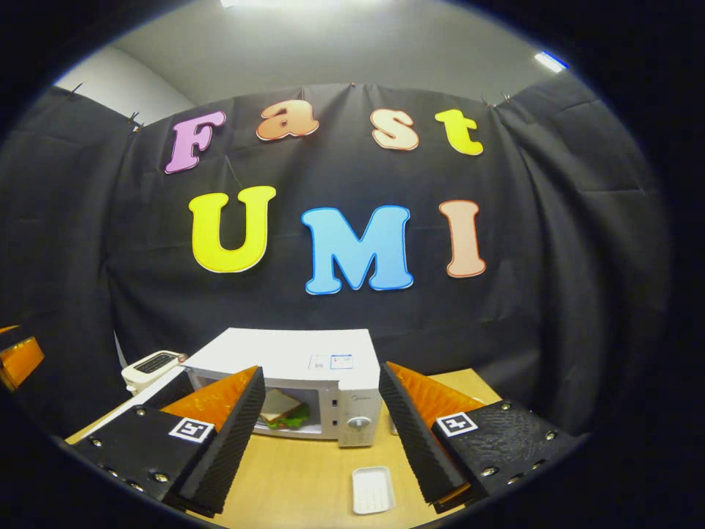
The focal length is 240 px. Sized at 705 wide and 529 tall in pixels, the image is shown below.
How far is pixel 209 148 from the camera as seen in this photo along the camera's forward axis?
64.3 centimetres

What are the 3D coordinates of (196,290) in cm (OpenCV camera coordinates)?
(-51.3, 9.8, 65.0)

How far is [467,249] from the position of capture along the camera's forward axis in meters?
0.79

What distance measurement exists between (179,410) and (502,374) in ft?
3.39

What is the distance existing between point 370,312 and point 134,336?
0.87 m

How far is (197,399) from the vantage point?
81mm

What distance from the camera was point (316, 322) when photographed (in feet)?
2.37

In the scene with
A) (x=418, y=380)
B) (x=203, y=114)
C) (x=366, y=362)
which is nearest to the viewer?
(x=418, y=380)

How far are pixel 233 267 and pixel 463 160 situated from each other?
96.5 cm

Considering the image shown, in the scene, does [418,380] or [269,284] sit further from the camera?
[269,284]

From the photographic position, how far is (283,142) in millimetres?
684

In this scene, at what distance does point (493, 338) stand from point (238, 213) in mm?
1050

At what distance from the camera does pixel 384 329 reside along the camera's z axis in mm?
741

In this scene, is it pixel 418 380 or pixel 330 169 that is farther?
pixel 330 169

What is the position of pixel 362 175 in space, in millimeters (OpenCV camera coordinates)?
(41, -334, 735)

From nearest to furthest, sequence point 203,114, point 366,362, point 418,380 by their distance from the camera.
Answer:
point 418,380 < point 366,362 < point 203,114

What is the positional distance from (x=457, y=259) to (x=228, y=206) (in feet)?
2.64

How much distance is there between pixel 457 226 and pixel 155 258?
1.08 m

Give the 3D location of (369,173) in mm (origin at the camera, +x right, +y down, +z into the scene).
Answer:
(65, -348, 739)

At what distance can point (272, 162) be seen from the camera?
2.229ft

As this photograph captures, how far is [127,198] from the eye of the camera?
55.2 centimetres

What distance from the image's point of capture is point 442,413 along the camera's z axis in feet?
0.26
